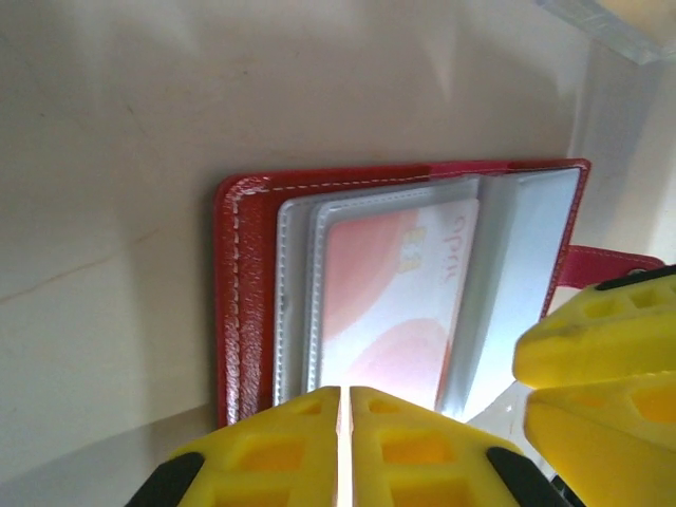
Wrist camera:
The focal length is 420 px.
> Find which of the spot at pixel (267, 89) and the spot at pixel (625, 86) lies farther from the camera.
(a) the spot at pixel (625, 86)
(b) the spot at pixel (267, 89)
(a) the spot at pixel (625, 86)
> the depth at the spot at pixel (304, 236)?
(a) 8 centimetres
(b) 5 centimetres
(a) 8 centimetres
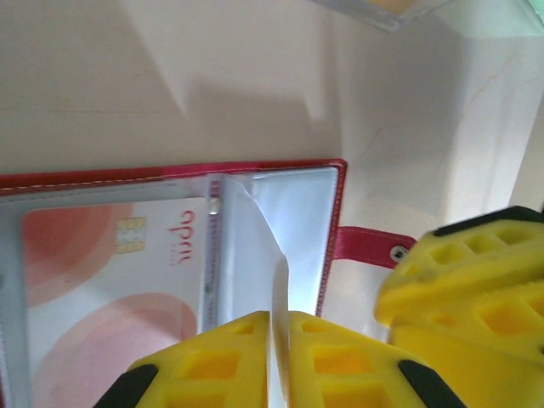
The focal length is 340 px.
> the depth at the spot at pixel (193, 125)?
(a) 11 centimetres
(b) 5 centimetres
(a) 11 centimetres
